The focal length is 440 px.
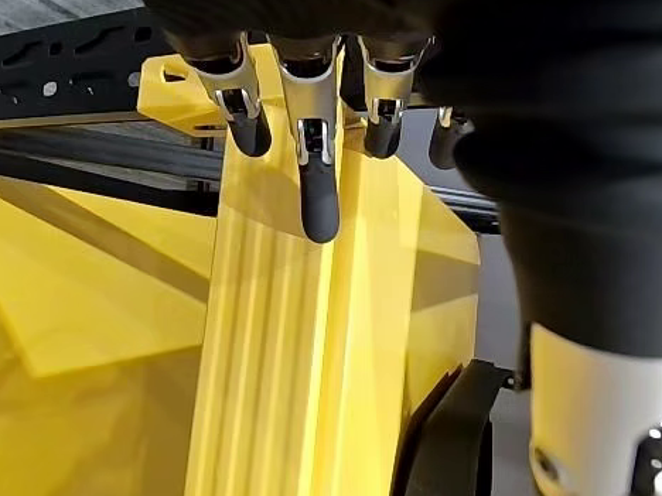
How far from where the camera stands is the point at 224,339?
15.5cm

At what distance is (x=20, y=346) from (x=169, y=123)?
10.49 inches

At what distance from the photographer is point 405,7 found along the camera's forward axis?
0.061 metres

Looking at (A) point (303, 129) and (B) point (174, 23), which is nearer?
(B) point (174, 23)

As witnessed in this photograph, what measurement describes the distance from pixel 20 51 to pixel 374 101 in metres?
0.194

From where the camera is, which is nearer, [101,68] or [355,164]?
[355,164]

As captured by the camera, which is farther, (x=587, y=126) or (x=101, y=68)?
(x=101, y=68)

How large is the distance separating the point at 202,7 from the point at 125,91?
13.8cm

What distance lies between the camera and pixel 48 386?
373 millimetres

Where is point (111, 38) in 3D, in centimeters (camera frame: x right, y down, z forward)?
(-9.9, -9.4, 20.3)

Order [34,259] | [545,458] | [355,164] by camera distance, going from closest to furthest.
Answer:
1. [545,458]
2. [355,164]
3. [34,259]

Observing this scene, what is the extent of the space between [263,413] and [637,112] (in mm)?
135

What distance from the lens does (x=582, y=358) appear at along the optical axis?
0.061 metres

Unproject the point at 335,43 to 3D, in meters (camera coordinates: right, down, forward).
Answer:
(0.001, -0.050, 0.109)

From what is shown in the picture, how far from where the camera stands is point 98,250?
0.397 metres

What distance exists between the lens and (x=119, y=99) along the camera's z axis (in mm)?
196

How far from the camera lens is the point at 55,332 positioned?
37.2cm

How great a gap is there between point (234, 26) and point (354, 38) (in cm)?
8.9

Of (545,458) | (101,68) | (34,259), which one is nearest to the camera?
(545,458)

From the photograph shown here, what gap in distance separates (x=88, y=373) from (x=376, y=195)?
13.99 inches

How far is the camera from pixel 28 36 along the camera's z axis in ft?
0.728

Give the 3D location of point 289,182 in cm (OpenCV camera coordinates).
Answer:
(-1.5, -2.3, 15.4)

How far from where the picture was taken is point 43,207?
0.350 m
